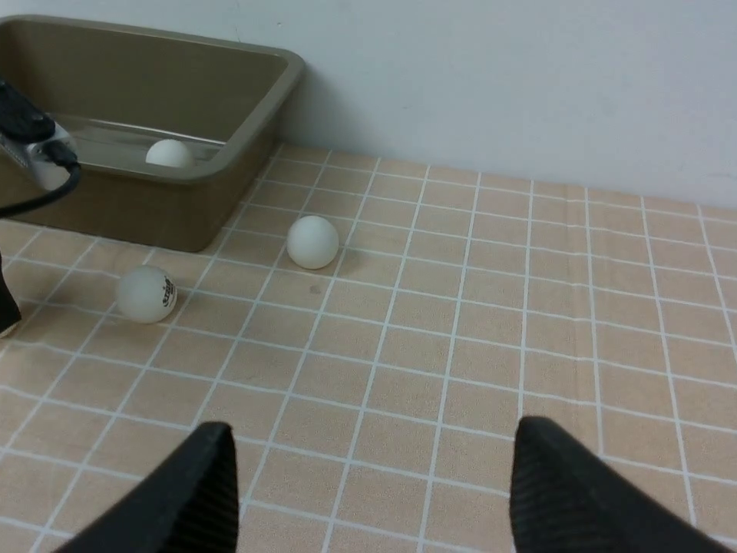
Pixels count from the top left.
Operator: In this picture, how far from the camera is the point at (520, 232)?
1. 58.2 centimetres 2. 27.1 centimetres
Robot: 1.
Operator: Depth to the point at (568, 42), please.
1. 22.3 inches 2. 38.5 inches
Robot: 1.
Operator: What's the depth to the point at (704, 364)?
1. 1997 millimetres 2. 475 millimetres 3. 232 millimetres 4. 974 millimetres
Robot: 2.
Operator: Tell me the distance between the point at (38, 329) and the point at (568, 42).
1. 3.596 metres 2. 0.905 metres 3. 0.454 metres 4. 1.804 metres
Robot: 3.
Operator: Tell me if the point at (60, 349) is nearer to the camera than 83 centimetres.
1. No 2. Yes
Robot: 2.
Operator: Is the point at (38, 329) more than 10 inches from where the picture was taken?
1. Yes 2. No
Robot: 1.
